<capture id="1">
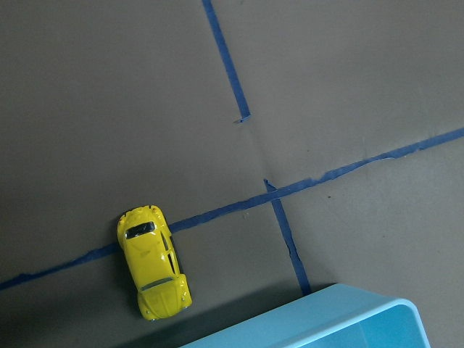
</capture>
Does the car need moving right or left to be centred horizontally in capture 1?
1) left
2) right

2

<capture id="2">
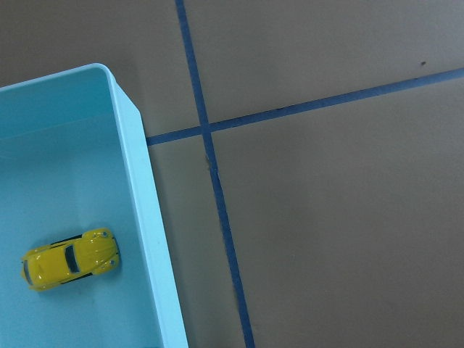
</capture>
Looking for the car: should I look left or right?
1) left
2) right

1

